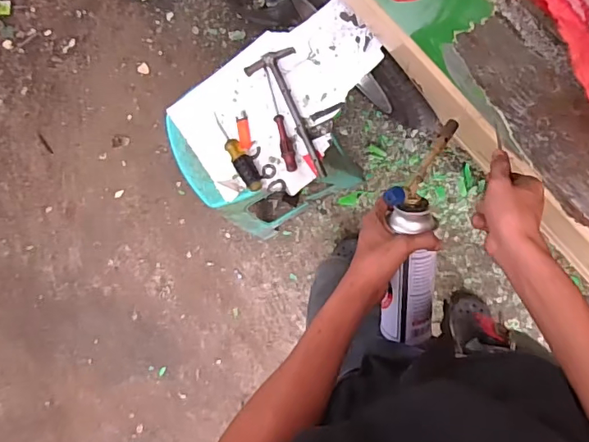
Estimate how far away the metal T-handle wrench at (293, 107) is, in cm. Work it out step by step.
Edges: (285, 48), (317, 176)
True size across the line of sight ≈ 25.0 cm
Size in pixels = √((317 - 285)² + (176 - 48)²) = 132 px
Focal length ≈ 490 px
Depth = focal length × true size / size in pixels = 490 × 25.0 / 132 = 92.8 cm
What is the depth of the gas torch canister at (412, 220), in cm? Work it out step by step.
Edges: (448, 120), (419, 345)
True size across the line of sight ≈ 27.5 cm
Size in pixels = √((448 - 419)² + (345 - 120)²) = 227 px
Depth = focal length × true size / size in pixels = 490 × 27.5 / 227 = 59.4 cm
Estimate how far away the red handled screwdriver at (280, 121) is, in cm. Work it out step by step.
Edges: (268, 66), (289, 172)
True size across the line of sight ≈ 20.3 cm
Size in pixels = √((289 - 268)² + (172 - 66)²) = 108 px
Depth = focal length × true size / size in pixels = 490 × 20.3 / 108 = 92.1 cm
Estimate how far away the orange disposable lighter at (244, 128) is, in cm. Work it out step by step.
Edges: (241, 111), (249, 149)
True size across the line of sight ≈ 7.6 cm
Size in pixels = √((249 - 241)² + (149 - 111)²) = 39 px
Depth = focal length × true size / size in pixels = 490 × 7.6 / 39 = 95.5 cm
